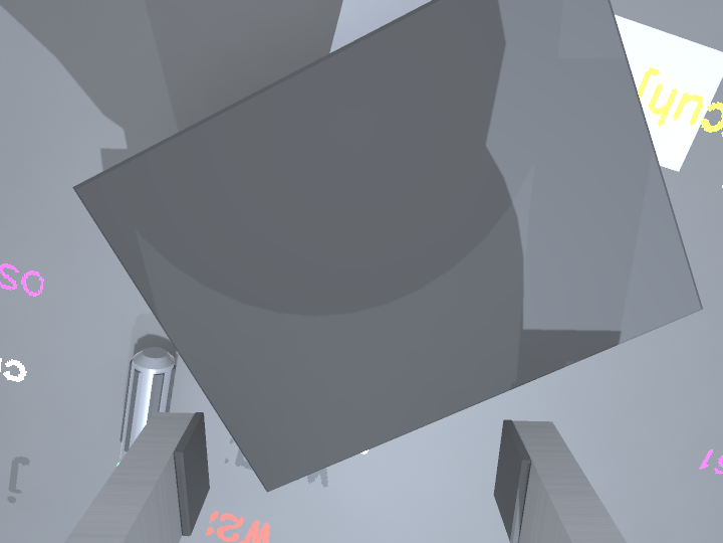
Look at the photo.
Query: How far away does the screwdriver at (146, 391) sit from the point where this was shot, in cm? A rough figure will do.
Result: 19
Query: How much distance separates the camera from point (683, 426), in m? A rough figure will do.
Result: 0.21
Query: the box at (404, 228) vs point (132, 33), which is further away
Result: point (132, 33)
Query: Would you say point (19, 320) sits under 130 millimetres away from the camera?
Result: No.
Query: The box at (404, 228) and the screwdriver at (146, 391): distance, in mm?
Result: 134
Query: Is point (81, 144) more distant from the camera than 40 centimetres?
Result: No.
